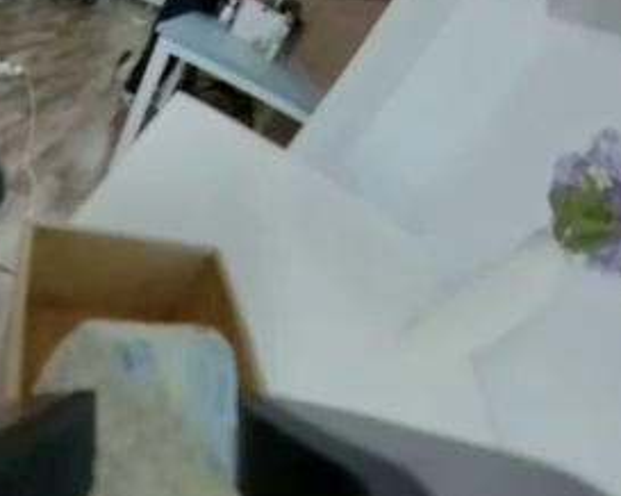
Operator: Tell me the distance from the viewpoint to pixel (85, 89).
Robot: ~1713 mm
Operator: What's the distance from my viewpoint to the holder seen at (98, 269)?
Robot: ~169 mm
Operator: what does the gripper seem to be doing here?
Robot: it seems to be moving a pale packet into or out of an open wooden box.
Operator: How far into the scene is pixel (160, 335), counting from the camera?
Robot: ~117 mm
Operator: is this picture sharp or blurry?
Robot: pretty blurry
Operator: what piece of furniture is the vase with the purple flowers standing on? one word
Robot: table
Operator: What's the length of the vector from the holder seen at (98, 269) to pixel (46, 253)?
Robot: ~33 mm
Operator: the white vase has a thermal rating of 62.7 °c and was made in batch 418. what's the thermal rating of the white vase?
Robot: 62.7 °c
